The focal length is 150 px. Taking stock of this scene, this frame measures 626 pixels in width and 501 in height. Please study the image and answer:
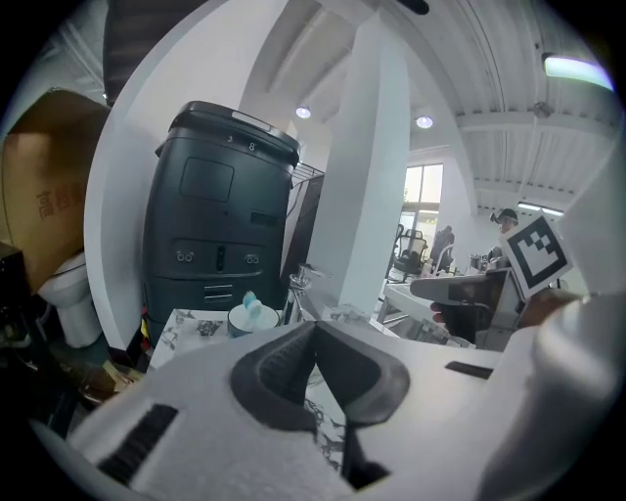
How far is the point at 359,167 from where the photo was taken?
397 mm

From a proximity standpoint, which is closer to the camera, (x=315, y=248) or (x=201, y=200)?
(x=201, y=200)

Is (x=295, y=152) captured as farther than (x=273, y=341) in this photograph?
Yes

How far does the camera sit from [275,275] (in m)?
0.660

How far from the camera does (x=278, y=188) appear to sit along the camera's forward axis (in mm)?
560

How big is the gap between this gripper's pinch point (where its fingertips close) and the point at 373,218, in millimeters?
372

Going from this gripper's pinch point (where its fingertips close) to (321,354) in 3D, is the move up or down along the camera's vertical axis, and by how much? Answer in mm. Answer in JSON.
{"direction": "down", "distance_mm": 20}

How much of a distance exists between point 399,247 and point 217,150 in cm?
310.3

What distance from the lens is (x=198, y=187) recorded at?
37.2 centimetres

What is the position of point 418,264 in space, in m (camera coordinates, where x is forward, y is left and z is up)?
(2.342, -1.904, -0.267)

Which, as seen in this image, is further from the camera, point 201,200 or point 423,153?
point 423,153

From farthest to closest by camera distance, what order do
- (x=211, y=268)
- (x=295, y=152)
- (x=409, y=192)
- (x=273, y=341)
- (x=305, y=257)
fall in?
(x=409, y=192) > (x=305, y=257) > (x=295, y=152) > (x=211, y=268) > (x=273, y=341)

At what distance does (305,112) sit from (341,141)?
5.474 metres

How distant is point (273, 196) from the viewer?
551mm

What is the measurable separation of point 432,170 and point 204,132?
6.469 meters

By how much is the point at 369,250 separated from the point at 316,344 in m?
0.380

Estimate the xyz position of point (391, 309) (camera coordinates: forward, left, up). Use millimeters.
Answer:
(692, -414, -313)

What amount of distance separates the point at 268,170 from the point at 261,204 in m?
0.131

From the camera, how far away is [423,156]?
4.087 meters

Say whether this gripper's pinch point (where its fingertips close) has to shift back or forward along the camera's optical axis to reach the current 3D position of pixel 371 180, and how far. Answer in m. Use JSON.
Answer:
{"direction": "forward", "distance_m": 0.266}

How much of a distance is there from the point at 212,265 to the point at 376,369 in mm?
540

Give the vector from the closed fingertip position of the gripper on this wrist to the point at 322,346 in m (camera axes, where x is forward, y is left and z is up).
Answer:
(-0.019, 0.001, -0.013)

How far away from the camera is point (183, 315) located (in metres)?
0.208

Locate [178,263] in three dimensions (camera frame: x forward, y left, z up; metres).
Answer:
(0.378, 0.428, -0.044)

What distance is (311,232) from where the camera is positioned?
32.52 inches

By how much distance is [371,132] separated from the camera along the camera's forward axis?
35.9 cm

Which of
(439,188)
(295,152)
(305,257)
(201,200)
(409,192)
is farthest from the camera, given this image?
(409,192)
